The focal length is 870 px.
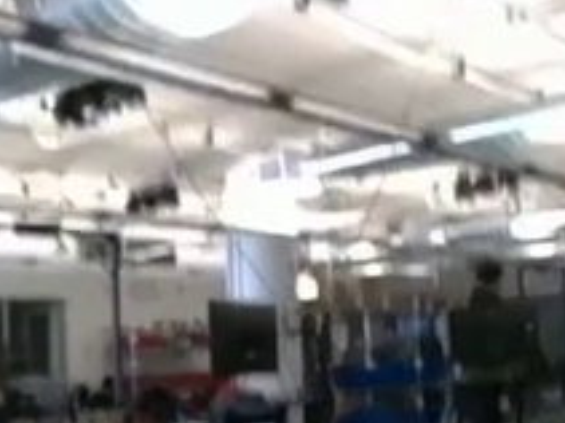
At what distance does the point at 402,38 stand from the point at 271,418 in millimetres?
2126

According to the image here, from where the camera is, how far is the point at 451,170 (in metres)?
6.14

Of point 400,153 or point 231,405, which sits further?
point 400,153

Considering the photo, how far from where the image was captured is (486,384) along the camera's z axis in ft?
19.59

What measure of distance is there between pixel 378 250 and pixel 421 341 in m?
0.71

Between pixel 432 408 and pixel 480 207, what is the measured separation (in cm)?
145.3

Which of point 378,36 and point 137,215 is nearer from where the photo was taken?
point 378,36

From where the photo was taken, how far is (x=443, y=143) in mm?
5742

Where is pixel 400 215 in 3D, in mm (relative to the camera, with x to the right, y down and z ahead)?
(828, 39, 6110)

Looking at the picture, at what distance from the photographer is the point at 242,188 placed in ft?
19.71

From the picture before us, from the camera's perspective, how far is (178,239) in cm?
587.2

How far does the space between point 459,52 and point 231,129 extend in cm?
174.9

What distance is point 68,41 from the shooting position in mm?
3810

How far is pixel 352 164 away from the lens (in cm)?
598.2

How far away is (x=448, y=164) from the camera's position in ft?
19.63

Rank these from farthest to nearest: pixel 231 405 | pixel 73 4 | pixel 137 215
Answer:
pixel 137 215 → pixel 231 405 → pixel 73 4

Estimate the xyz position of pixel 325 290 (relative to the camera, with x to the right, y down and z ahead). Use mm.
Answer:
(301, 557, 6021)

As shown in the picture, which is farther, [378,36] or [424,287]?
[424,287]

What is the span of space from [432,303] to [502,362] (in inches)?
24.86

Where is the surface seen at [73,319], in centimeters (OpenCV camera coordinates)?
(-133.2, 70.0, 553.6)

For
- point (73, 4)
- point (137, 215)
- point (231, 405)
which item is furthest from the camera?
point (137, 215)

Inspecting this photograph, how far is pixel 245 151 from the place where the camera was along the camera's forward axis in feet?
20.00

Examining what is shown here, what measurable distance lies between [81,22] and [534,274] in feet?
12.53
